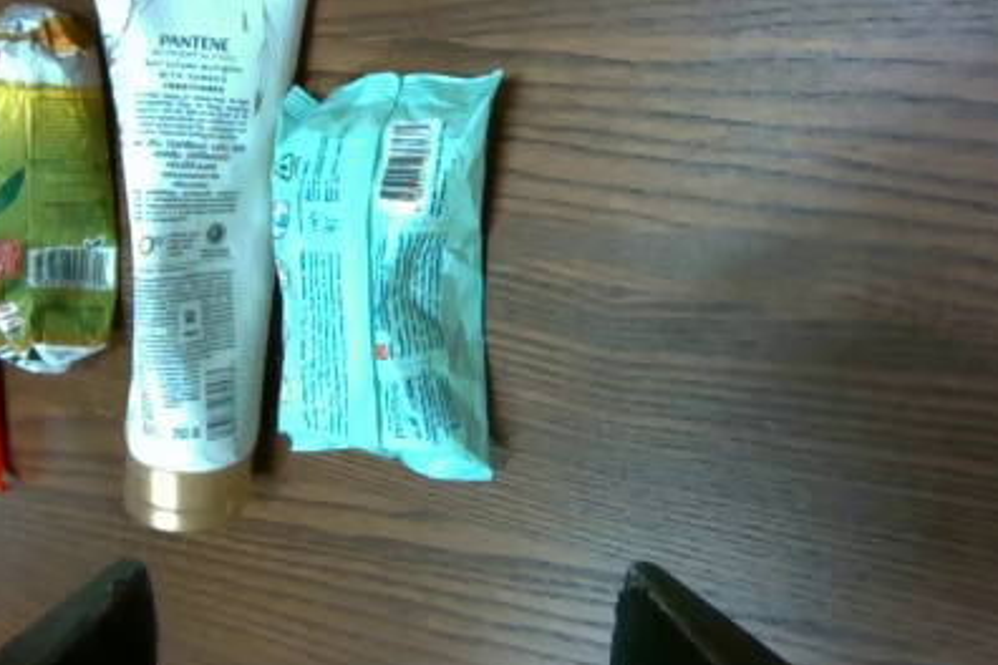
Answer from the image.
the gold cap seen at column 182, row 502 lateral side:
Left
fingertips → the teal packet seen at column 379, row 147:
17.2 centimeters
the gold cap seen at column 182, row 502 observed depth:
29.3 centimeters
